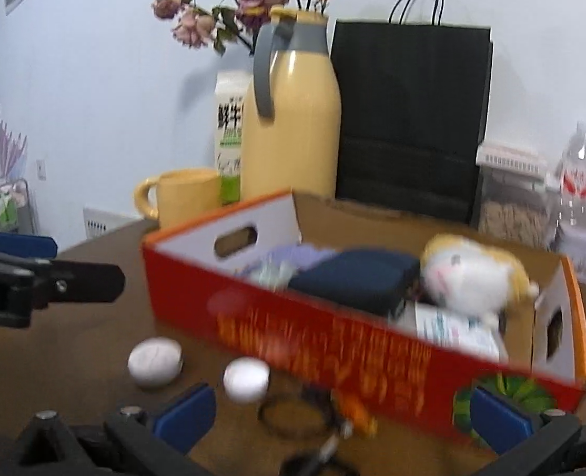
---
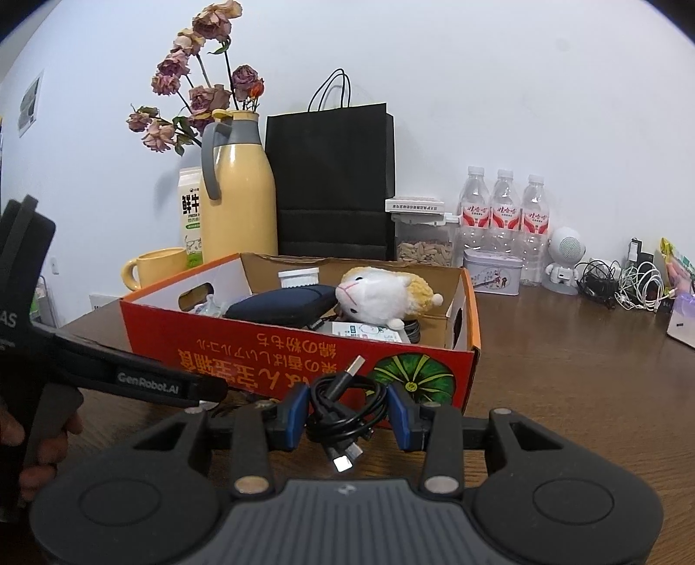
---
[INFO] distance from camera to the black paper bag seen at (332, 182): 564 millimeters
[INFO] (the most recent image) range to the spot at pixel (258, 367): 233 millimeters
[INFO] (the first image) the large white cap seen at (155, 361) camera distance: 260 millimeters
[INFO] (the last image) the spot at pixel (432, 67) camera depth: 518 millimeters
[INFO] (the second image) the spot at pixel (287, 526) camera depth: 45 millimeters
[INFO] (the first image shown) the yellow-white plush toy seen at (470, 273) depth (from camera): 244 millimeters
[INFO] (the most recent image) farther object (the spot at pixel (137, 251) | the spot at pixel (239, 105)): the spot at pixel (137, 251)
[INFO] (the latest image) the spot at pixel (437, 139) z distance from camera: 580 millimeters
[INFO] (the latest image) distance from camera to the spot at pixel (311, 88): 599 millimeters
